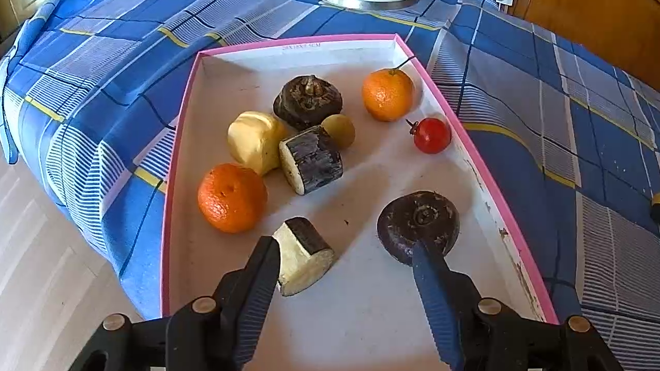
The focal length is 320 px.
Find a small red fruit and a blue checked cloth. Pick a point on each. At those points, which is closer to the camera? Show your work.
Small red fruit: at (432, 134), depth ~ 21.3 cm
Blue checked cloth: at (579, 143), depth ~ 26.4 cm
Depths: 21.3 < 26.4
Closer: small red fruit
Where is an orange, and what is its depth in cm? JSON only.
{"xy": [231, 192], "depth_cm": 15.6}
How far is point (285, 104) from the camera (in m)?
0.224
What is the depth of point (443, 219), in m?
0.163
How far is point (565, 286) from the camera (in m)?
0.150
